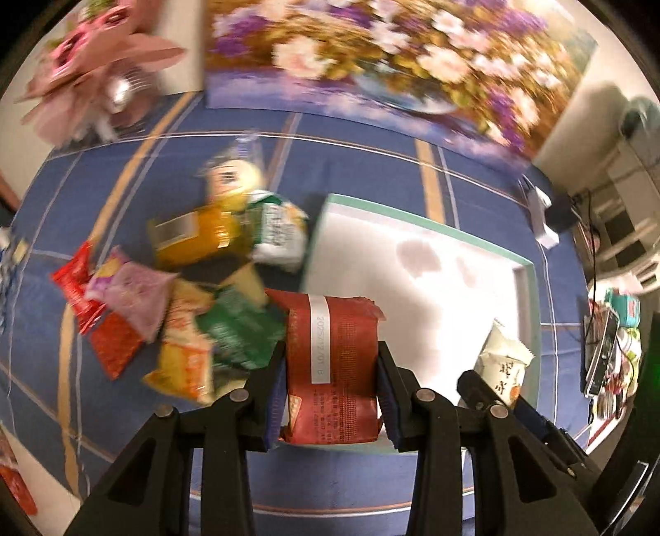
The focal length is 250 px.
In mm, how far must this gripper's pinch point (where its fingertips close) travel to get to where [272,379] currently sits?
50

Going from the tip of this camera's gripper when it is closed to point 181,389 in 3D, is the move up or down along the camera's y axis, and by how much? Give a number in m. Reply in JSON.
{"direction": "down", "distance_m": 0.047}

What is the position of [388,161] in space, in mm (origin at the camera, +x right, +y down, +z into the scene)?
(80, -164, 308)

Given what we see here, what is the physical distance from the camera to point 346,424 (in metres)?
0.094

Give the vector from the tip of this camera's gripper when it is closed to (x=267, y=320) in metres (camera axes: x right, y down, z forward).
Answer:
(-0.046, -0.007, 0.056)

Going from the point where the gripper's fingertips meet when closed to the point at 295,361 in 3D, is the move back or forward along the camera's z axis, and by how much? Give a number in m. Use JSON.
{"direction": "back", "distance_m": 0.032}

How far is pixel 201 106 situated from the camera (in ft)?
1.014

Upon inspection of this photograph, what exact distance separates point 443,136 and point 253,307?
1.240 feet

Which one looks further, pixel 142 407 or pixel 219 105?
pixel 219 105

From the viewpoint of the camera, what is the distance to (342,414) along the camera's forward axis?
9.5cm

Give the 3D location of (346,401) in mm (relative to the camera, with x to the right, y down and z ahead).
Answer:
(7, 49, 97)

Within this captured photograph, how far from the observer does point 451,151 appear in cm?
34.7

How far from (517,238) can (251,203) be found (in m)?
0.372

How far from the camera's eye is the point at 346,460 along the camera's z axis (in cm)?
18.3

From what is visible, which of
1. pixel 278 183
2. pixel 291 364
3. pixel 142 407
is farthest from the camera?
pixel 278 183

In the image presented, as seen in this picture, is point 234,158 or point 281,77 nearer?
point 234,158

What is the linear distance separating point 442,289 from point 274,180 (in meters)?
0.222

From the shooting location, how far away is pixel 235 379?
178mm

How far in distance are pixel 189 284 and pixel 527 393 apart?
1.297ft

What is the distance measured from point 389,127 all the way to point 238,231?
29.1 cm

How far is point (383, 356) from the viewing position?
0.101 metres

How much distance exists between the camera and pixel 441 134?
325 mm

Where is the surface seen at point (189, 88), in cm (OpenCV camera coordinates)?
(-26.4, -36.9, 32.0)

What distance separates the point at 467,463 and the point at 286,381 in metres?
0.244

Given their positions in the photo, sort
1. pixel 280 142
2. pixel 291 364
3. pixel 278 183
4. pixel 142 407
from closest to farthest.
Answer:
1. pixel 291 364
2. pixel 142 407
3. pixel 278 183
4. pixel 280 142

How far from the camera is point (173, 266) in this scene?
192 mm

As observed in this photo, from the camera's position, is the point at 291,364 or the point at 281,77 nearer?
the point at 291,364
